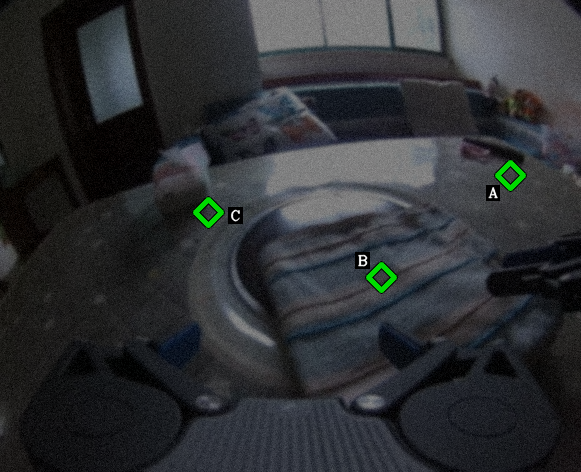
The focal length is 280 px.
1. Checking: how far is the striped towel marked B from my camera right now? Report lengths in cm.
21.2 cm
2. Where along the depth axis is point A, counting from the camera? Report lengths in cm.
39.6 cm
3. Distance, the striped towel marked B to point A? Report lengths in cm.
42.1 cm
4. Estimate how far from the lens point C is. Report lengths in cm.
38.9 cm
